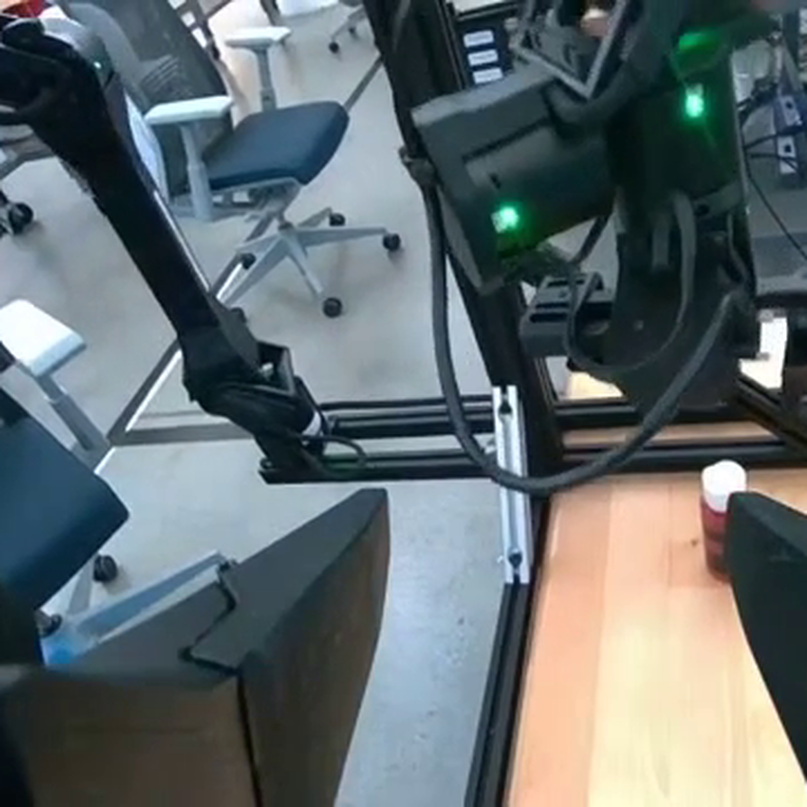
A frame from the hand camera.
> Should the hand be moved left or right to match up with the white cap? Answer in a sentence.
Relative to the gripper, the white cap is on the right.
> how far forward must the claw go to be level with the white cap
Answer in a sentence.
Moving straight along its axis, the tool tip reaches the level of the white cap after 0.324 m.
